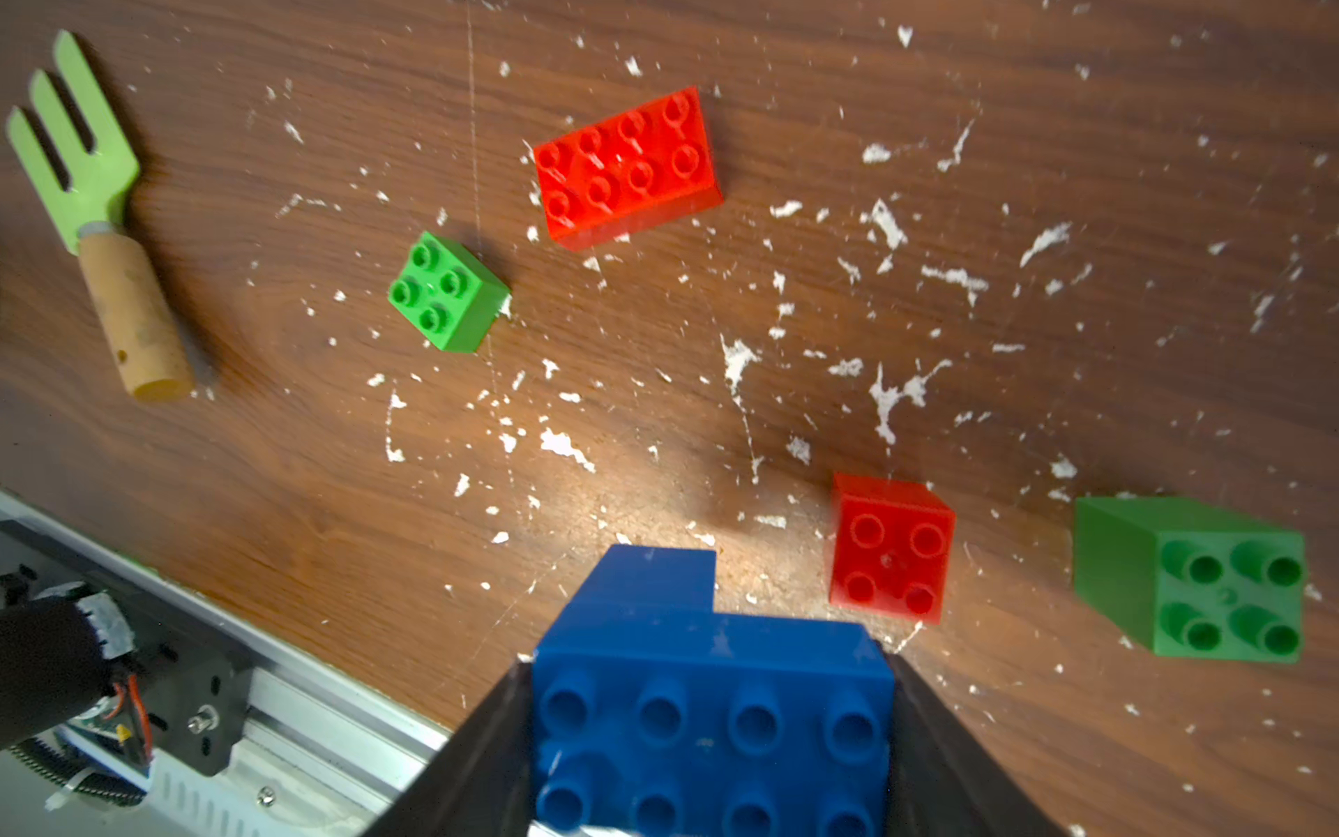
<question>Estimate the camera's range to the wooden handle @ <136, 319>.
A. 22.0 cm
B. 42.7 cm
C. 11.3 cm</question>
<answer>A. 22.0 cm</answer>
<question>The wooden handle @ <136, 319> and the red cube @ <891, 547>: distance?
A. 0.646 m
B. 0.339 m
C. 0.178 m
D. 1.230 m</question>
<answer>B. 0.339 m</answer>
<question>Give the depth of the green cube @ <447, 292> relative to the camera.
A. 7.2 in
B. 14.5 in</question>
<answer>A. 7.2 in</answer>
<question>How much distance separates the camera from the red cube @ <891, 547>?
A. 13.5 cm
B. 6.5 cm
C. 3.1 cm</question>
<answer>A. 13.5 cm</answer>
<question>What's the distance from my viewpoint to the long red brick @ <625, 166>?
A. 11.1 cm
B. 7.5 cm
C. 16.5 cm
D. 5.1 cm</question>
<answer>C. 16.5 cm</answer>
